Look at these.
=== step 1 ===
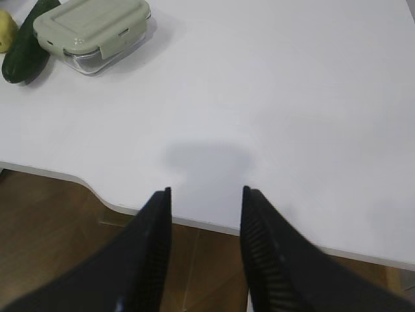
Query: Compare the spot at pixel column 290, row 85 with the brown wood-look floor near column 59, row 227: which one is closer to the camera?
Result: the spot at pixel column 290, row 85
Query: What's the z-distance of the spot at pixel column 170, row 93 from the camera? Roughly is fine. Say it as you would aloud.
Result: forty-two centimetres
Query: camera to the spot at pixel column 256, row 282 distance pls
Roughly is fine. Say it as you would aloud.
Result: ten centimetres
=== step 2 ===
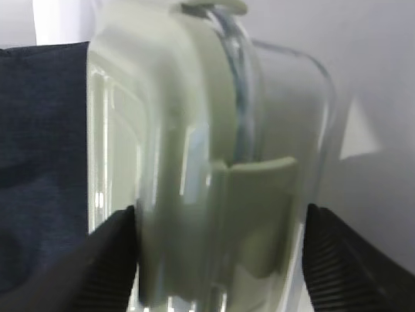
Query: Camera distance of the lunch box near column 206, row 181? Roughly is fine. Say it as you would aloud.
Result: nine centimetres
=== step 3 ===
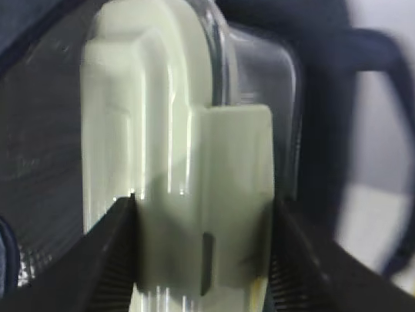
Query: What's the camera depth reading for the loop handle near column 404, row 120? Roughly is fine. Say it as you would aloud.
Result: twenty-five centimetres
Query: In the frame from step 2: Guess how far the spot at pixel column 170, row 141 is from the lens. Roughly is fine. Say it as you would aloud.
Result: nine centimetres
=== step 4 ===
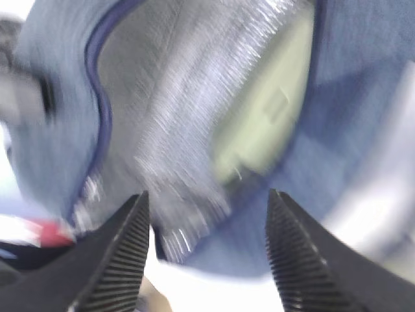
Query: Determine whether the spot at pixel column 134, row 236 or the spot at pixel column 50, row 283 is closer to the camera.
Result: the spot at pixel column 50, row 283
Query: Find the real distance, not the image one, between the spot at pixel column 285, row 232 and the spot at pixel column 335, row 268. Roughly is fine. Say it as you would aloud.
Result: three centimetres
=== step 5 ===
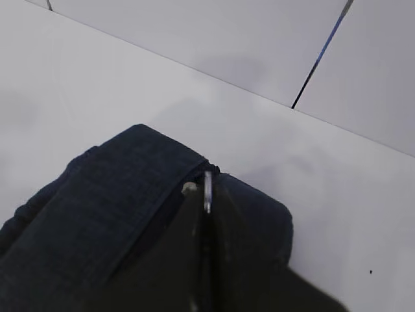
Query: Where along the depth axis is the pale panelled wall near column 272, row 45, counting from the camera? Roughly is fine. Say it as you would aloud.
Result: thirty-eight centimetres
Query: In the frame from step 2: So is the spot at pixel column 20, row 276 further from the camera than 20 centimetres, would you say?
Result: yes
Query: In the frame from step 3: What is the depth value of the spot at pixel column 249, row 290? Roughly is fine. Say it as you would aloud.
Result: eleven centimetres
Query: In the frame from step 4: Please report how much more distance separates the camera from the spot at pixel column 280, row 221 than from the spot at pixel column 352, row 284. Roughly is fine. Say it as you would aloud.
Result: four centimetres
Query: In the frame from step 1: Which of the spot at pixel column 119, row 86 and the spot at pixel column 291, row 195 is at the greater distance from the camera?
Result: the spot at pixel column 119, row 86
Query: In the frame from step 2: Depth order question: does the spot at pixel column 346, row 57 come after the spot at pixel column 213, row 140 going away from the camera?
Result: yes
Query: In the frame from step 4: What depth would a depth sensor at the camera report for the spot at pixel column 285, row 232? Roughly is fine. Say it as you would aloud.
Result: ten centimetres
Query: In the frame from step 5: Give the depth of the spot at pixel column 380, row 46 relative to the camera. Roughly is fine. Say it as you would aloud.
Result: thirty-three centimetres
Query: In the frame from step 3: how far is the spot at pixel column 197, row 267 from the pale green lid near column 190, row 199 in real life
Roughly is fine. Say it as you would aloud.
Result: two centimetres
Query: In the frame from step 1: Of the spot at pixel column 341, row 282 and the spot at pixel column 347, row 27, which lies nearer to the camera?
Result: the spot at pixel column 341, row 282
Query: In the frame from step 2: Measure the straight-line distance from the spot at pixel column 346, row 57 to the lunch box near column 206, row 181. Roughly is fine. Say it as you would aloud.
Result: six centimetres
